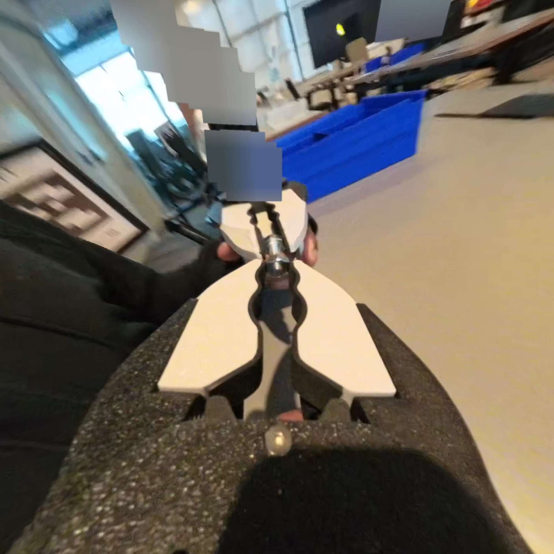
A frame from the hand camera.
Pixel (497, 216) is further than pixel (62, 433) by how much?
A. 0.070m
B. 0.118m
C. 0.197m
D. 0.332m
B
Give the depth of pixel (63, 280) relative to the camera.
A. 0.363m
B. 0.225m
B
Judge whether pixel (550, 47) lies more than 4.4m away from the camera.
A. Yes
B. No
B
How far away does pixel (491, 11) sit from the point where this was shot?
A. 2.973m
B. 5.846m
A
Say the depth of pixel (129, 392).
A. 0.060m
B. 0.016m
C. 0.116m
D. 0.032m
A
what is distance of pixel (152, 202) to the camera
A. 3.774m
B. 1.621m
C. 2.473m
A
I want to know how far pixel (152, 202) is from pixel (62, 433).
A. 7.175m
B. 4.287m
C. 12.007m
B
